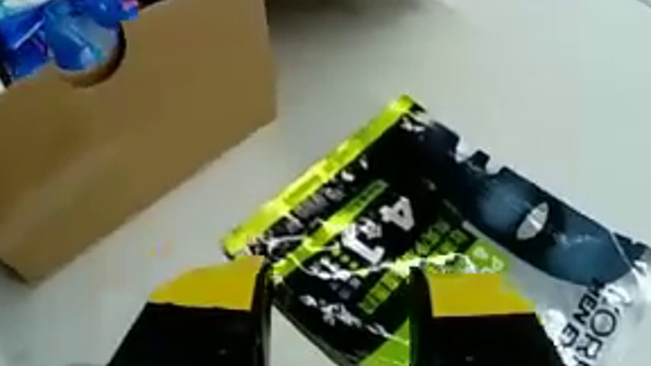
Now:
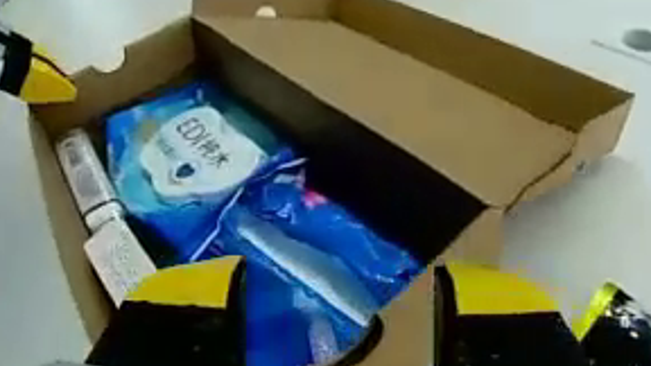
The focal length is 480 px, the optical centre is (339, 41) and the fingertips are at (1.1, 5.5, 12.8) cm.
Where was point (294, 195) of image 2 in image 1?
out of view
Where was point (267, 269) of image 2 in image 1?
[70, 41]
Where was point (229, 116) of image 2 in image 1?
out of view
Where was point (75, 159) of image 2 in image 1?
out of view
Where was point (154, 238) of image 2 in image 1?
out of view
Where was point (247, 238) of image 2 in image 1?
[64, 24]
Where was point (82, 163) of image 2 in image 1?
out of view
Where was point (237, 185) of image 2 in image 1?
out of view
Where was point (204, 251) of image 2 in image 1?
[26, 40]
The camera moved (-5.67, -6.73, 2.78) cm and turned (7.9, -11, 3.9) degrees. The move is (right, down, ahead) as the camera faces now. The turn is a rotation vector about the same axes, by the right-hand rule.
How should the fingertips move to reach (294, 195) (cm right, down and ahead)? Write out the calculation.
In image 1: out of view, so can't triangulate
Estimated depth ≈ 25.2 cm
Right of the camera ≈ -2.4 cm
Down from the camera ≈ 8.4 cm
From the fingertips = (right, down, depth) − fingertips = (-2.4, 8.4, 25.2) − (1.1, 5.5, 12.8) = (-3.5, 2.9, 12.4) cm
Between the fingers? no
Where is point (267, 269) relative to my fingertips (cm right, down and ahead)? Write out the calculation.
In image 1: (70, 41)
Lens distortion: too large to triangulate
Estimated depth ≈ 20.2 cm
Right of the camera ≈ -3.3 cm
Down from the camera ≈ 10.5 cm
From the fingertips = (right, down, depth) − fingertips = (-3.3, 10.5, 20.2) − (1.1, 5.5, 12.8) = (-4.4, 5.0, 7.4) cm
Between the fingers? no
